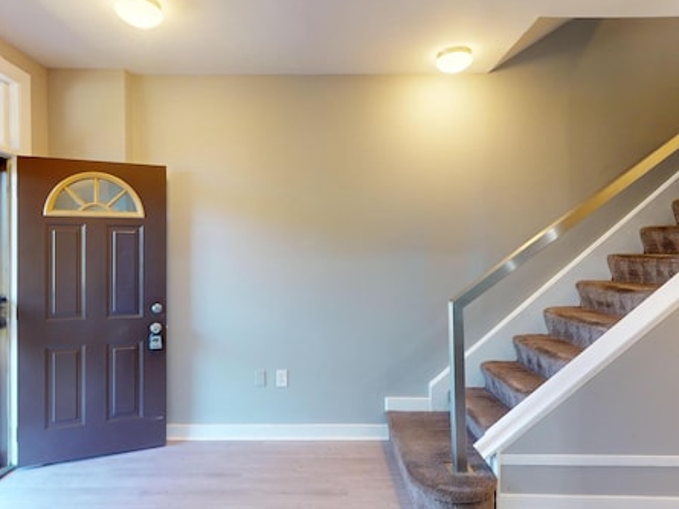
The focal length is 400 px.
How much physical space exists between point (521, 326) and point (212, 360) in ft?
7.10

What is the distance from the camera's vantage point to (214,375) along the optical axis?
2.76 m

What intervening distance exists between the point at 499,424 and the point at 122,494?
2.01 m

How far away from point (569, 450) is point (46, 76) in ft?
12.5

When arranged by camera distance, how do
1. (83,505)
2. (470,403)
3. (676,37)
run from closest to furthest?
(83,505), (470,403), (676,37)

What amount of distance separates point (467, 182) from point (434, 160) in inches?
11.0

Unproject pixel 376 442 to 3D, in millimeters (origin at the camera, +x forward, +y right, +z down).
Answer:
(2754, 243, 1298)

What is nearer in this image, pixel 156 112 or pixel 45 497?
pixel 45 497

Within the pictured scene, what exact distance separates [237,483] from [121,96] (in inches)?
102

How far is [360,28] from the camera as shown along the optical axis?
86.8 inches

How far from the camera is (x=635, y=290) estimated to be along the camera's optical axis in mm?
2244

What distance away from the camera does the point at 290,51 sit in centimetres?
245

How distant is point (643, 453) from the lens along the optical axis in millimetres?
2012

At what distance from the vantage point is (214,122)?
2.76 metres

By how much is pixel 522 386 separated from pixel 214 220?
2.19m

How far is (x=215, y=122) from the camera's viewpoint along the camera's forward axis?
2.76 meters

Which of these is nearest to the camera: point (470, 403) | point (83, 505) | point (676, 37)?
point (83, 505)

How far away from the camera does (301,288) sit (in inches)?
111

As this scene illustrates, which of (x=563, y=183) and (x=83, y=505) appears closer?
(x=83, y=505)

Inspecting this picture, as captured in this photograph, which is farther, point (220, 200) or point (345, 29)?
point (220, 200)

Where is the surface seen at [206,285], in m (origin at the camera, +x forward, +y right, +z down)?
(2.76, -0.95, 0.22)

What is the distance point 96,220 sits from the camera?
96.0 inches

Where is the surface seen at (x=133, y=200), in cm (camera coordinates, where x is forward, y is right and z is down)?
(255, -138, -36)
